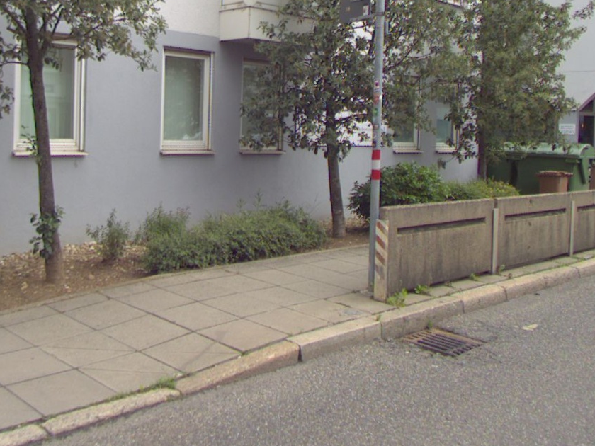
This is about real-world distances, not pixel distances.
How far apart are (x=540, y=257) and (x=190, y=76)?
4.98 meters

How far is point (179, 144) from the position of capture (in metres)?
9.38

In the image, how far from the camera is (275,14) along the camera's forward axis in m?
9.57

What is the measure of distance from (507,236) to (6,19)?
5.79 meters

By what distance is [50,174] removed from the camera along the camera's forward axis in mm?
6383

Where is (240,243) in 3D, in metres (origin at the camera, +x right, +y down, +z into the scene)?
(-0.61, 0.21, 7.52)

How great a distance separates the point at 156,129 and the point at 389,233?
3833 millimetres

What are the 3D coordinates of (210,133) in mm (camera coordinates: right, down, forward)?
(-1211, -1197, 9768)

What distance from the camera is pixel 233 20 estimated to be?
9.48m

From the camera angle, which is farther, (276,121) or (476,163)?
(476,163)

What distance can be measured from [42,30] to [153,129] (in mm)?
2806

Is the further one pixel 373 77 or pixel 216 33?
pixel 373 77

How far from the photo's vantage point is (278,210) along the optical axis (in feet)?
29.3

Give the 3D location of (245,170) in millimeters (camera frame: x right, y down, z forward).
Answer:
(-769, -726, 10341)

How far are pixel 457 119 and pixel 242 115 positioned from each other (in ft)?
15.9

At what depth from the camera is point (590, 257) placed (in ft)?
31.4

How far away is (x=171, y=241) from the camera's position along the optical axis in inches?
276

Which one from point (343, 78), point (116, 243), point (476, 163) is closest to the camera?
point (116, 243)

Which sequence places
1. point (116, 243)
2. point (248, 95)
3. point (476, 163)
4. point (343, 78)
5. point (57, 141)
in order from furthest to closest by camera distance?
point (476, 163) > point (248, 95) > point (343, 78) > point (57, 141) > point (116, 243)

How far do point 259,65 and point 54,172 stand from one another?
16.7 ft

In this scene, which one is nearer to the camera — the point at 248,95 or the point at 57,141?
the point at 57,141

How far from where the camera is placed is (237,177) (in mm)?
10207

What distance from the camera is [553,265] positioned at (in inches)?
346
